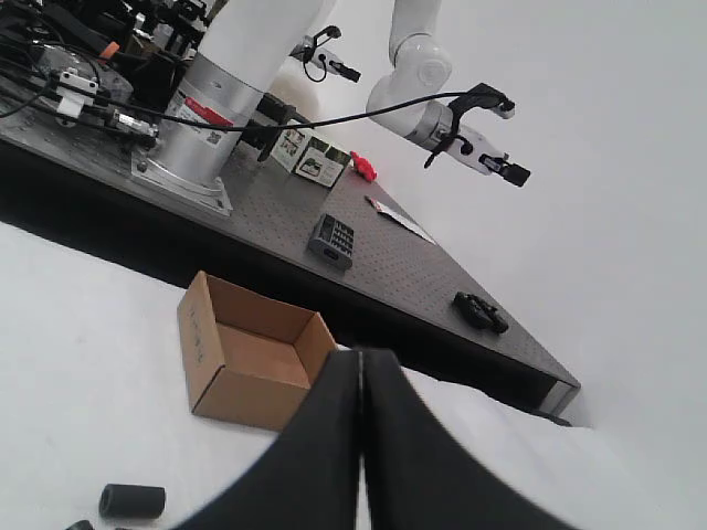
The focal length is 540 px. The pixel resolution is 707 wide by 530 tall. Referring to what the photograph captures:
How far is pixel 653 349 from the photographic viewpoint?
93.1 centimetres

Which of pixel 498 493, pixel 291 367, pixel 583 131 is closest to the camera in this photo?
pixel 498 493

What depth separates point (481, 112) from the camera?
5.037 feet

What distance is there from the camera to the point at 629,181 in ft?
3.517

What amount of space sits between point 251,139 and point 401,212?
0.657 m

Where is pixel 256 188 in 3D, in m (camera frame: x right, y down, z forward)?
(-0.161, -0.088, 0.898)

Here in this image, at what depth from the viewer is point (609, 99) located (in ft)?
3.844

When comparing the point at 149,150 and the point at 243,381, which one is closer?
the point at 243,381

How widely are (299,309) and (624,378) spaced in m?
0.656

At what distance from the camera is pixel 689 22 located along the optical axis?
106.4cm

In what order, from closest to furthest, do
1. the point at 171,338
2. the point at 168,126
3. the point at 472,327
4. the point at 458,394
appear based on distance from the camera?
the point at 171,338 → the point at 168,126 → the point at 458,394 → the point at 472,327

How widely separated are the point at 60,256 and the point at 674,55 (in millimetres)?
1123

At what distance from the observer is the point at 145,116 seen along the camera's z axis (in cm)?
68.2

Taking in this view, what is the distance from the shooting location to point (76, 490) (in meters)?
0.313

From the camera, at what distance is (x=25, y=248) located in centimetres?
49.0

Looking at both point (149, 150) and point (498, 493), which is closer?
point (498, 493)

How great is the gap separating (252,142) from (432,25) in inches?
16.10

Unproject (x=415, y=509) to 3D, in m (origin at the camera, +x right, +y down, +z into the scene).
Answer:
(0.007, 0.031, 0.063)

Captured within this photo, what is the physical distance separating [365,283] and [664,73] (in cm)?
76.6

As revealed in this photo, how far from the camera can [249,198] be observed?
819mm

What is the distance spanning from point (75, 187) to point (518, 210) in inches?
38.84

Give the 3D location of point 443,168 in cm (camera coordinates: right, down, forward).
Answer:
(26.0, -21.5, 159.1)

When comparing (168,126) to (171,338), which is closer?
(171,338)
